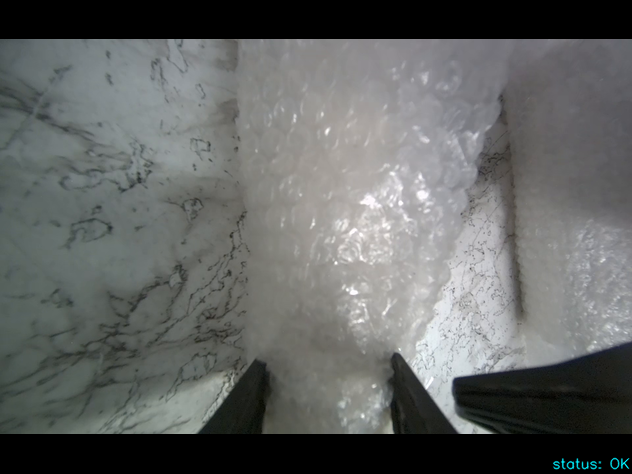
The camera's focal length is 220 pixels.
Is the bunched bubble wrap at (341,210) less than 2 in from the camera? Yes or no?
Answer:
No.
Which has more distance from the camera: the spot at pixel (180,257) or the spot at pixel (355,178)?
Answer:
spot at pixel (180,257)
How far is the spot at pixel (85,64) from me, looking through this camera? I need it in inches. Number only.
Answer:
3
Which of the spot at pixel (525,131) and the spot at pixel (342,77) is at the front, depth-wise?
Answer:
spot at pixel (342,77)
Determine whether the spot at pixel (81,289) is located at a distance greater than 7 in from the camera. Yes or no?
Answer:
No.
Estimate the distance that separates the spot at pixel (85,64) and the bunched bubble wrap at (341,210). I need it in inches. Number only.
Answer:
4
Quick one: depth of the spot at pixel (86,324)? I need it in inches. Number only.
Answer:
3
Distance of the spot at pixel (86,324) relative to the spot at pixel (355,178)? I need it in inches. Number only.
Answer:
5
